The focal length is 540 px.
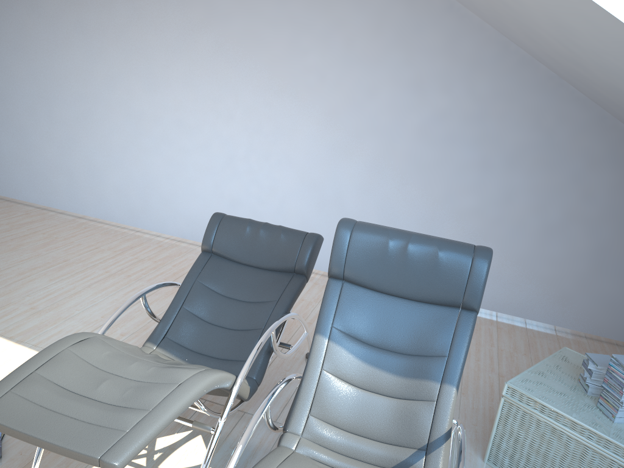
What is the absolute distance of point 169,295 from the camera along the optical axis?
443 cm

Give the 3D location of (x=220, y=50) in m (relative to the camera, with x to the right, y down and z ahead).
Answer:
(-0.85, -1.70, 5.03)

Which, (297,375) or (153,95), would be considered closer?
(297,375)

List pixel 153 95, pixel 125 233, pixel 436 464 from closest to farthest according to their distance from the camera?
pixel 436 464
pixel 153 95
pixel 125 233

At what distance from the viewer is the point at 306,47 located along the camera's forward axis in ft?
15.7

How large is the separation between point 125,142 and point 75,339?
3.67 m

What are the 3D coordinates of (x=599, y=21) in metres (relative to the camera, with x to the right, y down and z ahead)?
(0.95, -0.70, 1.78)

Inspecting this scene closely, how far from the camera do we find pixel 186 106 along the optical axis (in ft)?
17.3

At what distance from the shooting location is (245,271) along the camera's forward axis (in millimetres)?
3344

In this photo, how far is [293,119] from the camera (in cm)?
498

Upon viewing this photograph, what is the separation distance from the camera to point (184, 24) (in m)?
5.07

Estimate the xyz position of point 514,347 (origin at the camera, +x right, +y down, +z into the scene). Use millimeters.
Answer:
(1629, 909, 4344)

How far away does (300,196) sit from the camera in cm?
516

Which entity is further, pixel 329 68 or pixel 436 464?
pixel 329 68

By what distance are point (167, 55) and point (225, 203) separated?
4.99ft

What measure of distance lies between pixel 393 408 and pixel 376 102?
3045mm

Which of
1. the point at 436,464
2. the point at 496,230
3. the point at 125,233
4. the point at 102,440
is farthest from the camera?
the point at 125,233

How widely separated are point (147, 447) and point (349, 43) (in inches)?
139

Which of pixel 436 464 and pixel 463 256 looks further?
pixel 463 256

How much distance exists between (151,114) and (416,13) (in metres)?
2.73

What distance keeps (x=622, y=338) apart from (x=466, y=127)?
224 centimetres

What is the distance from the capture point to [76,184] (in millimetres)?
5913

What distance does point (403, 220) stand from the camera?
491 cm
